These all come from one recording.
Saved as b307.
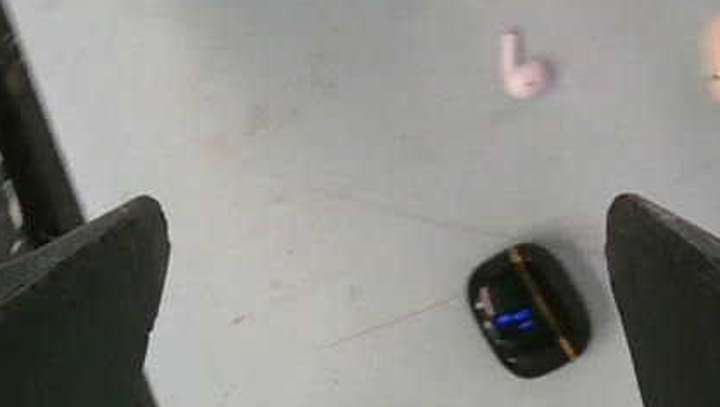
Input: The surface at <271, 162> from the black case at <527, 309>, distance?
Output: ~14 cm
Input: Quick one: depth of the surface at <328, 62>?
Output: ~35 cm
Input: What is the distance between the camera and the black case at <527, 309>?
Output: ~31 cm
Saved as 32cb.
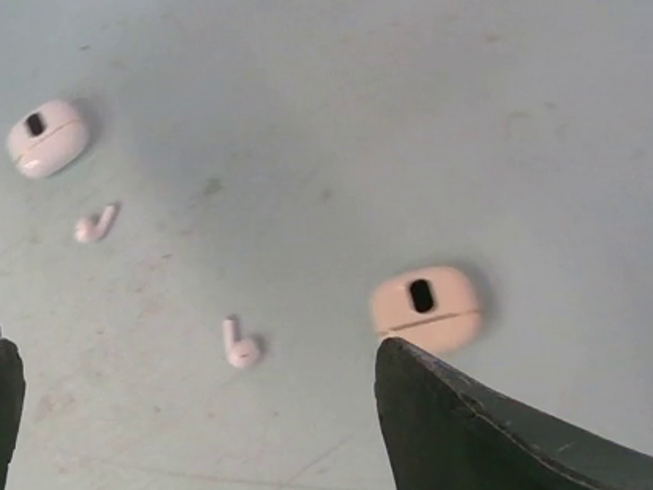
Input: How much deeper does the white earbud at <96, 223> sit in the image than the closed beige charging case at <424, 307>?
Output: ~6 cm
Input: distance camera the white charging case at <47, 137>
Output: ~42 cm
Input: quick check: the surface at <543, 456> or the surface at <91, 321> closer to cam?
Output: The surface at <543, 456>
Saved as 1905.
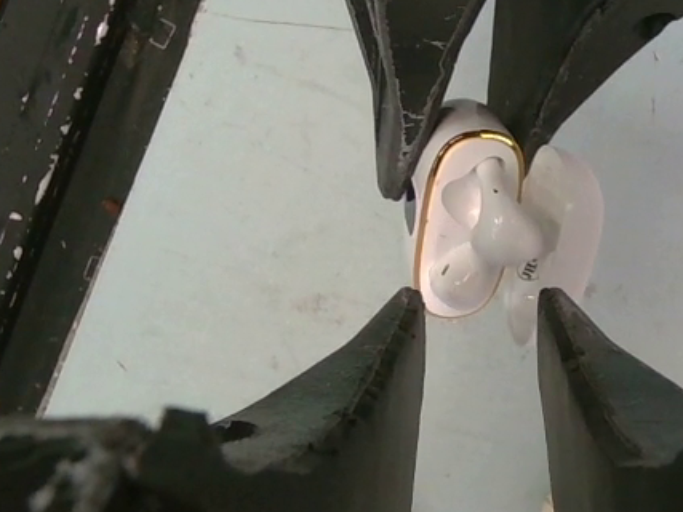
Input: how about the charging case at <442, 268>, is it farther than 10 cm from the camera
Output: Yep
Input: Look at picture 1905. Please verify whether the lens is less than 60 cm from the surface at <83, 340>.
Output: Yep
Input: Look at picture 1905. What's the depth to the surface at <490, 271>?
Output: ~16 cm
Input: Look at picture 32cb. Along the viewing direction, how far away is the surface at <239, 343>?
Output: ~38 cm
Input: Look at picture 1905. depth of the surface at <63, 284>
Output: ~37 cm
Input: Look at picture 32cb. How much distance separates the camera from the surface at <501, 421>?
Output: ~10 cm
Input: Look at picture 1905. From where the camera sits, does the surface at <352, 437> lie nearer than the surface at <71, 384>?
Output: Yep
